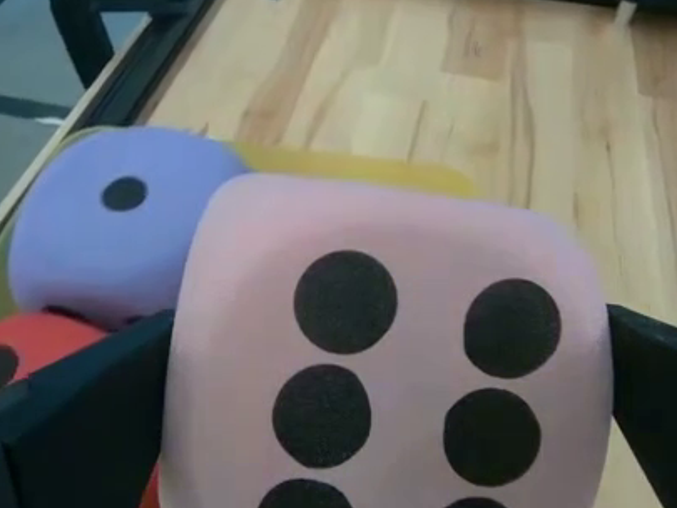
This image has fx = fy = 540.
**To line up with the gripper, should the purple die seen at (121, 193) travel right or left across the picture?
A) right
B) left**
A

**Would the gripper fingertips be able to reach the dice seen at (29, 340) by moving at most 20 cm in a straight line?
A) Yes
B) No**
A

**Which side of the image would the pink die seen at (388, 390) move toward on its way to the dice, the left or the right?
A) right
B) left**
B

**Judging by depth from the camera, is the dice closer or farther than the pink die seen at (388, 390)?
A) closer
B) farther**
B

